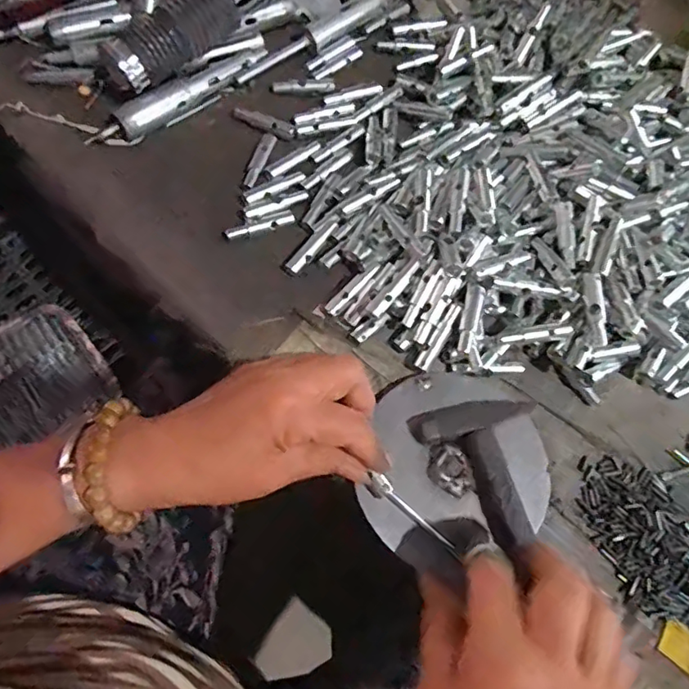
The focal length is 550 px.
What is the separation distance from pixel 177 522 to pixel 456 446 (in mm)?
280

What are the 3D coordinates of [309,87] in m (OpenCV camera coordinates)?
(-0.029, -0.216, 0.467)

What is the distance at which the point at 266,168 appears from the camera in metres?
0.43

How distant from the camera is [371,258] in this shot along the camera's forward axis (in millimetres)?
403

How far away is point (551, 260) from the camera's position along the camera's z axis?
39.7 centimetres

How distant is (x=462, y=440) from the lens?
14.23 inches

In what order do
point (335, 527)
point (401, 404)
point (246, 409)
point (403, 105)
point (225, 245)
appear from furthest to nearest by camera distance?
point (335, 527), point (403, 105), point (225, 245), point (401, 404), point (246, 409)

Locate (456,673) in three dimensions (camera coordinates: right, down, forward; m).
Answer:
(0.054, 0.160, 0.270)

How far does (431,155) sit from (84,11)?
0.30 meters

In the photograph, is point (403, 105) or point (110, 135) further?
point (403, 105)

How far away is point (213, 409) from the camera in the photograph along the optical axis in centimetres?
31.4

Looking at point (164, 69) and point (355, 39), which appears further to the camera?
point (355, 39)

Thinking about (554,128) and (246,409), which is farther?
(554,128)

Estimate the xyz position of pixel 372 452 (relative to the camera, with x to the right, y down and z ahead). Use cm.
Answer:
(1.6, 6.2, 32.2)

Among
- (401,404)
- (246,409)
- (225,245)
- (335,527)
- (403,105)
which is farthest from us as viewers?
(335,527)

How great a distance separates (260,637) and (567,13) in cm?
89.4

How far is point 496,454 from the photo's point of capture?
0.35 metres

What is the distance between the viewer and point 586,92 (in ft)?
1.52

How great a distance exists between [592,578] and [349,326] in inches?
8.91

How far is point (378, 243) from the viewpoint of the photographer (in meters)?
0.40

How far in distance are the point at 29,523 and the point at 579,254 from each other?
1.296ft

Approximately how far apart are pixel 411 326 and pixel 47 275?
1.970 feet

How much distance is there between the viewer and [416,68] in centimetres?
48.9
